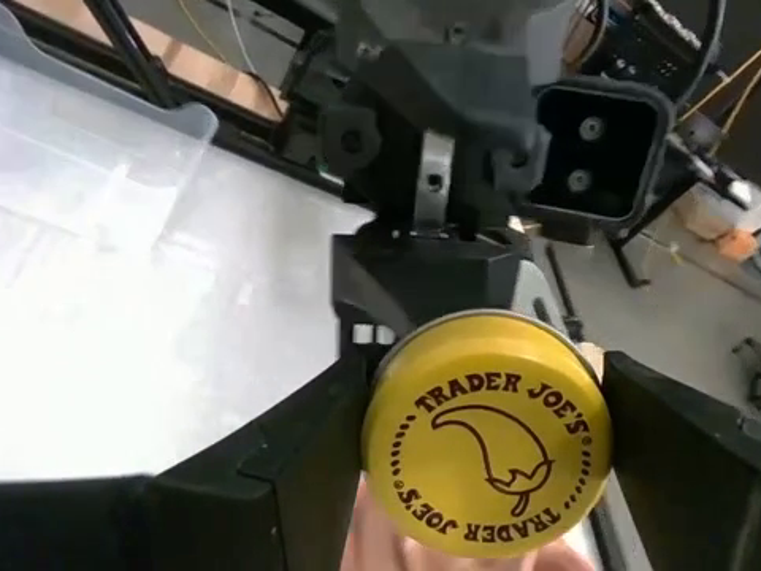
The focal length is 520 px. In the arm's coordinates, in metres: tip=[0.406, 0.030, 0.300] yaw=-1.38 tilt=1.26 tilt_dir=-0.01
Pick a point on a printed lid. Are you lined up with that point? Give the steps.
Printed lid: at (487, 429)
Where the gripper would land if lowered straight down: (490, 374)
Gap right in the image: about -0.007 m
Gap up in the image: about -0.019 m
Image right, in the arm's axes = (cos(yaw), sin(yaw)) = (cos(-1.38), sin(-1.38)) = (0.190, -0.982)
Image up, in the arm's axes = (-sin(yaw), cos(yaw)) = (0.982, 0.190)
Move = gap right * image right + gap up * image up = -0.007 * (0.190, -0.982) + (-0.019) * (0.982, 0.190) = (-0.020, 0.003) m
Target = tip + move = (0.406, 0.030) + (-0.020, 0.003) = (0.386, 0.033) m
Distance to move = sqrt((-0.020)^2 + 0.003^2) = 0.02022 m
Lined up (within 0.02 m)? 0.02022 >= 0.02, so no
